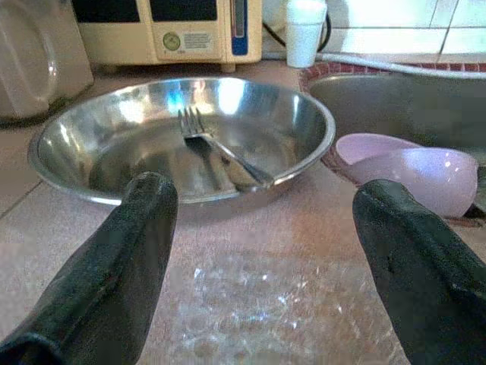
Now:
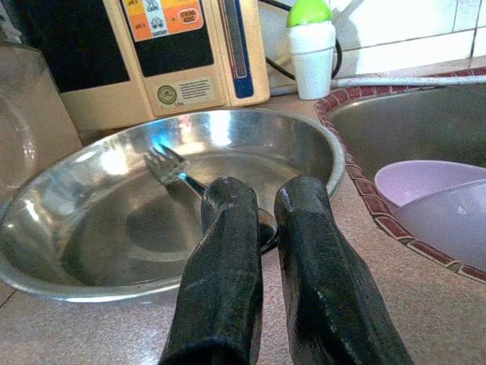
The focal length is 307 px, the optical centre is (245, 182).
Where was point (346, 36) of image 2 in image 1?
[337, 14]
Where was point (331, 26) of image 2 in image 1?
[324, 4]
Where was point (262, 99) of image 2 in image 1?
[254, 59]
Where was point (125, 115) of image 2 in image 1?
[131, 54]
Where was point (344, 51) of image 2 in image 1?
[333, 28]
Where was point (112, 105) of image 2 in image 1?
[120, 42]
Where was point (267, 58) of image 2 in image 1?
[264, 23]
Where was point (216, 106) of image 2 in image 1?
[213, 59]
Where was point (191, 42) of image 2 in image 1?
out of view
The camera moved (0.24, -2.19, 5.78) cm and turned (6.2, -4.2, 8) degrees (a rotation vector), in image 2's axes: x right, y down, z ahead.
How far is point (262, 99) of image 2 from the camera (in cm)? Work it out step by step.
In image 1: (254, 59)
Lens distortion: small
With the camera's turn undone = (254, 59) rotated by (-6.2, 4.2, -8) degrees = (261, 94)
Shift in y = 94 - 99 = -5 px, too small to triangulate
Depth by eye ≈ 31.0 cm
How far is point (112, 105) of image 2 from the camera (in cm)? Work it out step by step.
In image 1: (120, 42)
Lens distortion: small
With the camera's turn undone = (120, 42) rotated by (-6.2, 4.2, -8) degrees = (135, 99)
Shift in x = 135 - 112 = 23 px
Pixels from centre = 135 - 245 = -110 px
Depth = (focal length · move right - pixels from centre · move ahead) / shift = (307 · 0.24 - (-110) · 5.78) / 23 = (73.68 - (-635.8)) / 23 = 709.48 / 23 = 30.8 cm
